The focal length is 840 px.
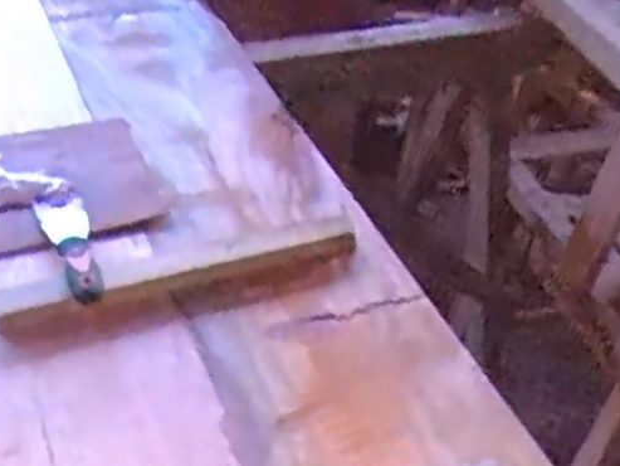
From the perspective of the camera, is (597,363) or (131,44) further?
(597,363)

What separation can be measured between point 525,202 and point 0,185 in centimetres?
98.7

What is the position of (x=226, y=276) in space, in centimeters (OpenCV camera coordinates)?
(-8.4, 4.4, 84.8)

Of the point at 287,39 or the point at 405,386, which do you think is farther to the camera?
the point at 287,39

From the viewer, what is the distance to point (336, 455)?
0.702 m

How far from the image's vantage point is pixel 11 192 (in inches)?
36.33

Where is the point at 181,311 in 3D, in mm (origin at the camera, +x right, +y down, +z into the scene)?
(-126, 77, 825)

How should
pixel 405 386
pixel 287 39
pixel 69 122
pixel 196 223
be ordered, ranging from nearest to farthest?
pixel 405 386 → pixel 196 223 → pixel 69 122 → pixel 287 39

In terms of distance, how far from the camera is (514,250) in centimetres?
163.3

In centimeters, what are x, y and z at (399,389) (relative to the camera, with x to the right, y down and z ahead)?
(8.2, 14.4, 77.4)

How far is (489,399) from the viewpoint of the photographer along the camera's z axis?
0.787 metres

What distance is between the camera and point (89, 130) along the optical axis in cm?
105.0

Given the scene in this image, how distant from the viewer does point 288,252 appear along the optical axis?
2.924 ft

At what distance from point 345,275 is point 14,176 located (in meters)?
0.387

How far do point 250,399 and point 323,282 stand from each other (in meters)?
0.177

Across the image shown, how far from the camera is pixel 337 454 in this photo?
2.309 feet

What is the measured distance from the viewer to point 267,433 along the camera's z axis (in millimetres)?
715

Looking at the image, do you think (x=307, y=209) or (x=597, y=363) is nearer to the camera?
(x=307, y=209)

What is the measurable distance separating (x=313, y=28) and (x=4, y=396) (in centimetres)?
120.1

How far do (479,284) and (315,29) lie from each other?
24.60 inches

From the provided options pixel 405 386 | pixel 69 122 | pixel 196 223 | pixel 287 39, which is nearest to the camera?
pixel 405 386

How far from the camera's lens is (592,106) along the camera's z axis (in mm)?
1621

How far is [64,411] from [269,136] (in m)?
0.493
